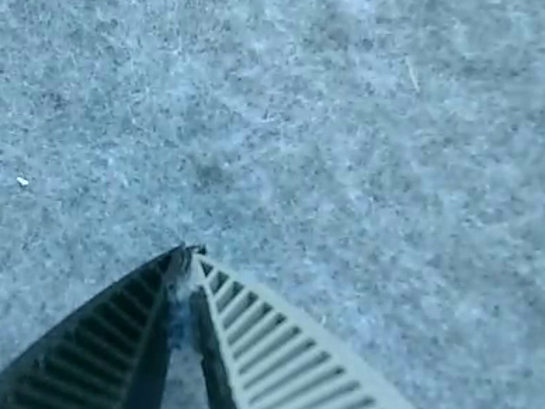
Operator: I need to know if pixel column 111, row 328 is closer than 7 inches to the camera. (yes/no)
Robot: yes
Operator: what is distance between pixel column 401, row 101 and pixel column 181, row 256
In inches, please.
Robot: around 2.1 inches
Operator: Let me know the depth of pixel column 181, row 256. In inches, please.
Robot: around 5.1 inches
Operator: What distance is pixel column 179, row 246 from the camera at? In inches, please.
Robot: around 5.1 inches
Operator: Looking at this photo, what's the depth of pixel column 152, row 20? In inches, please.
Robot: around 5.2 inches
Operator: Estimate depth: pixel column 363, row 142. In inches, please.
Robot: around 5.1 inches
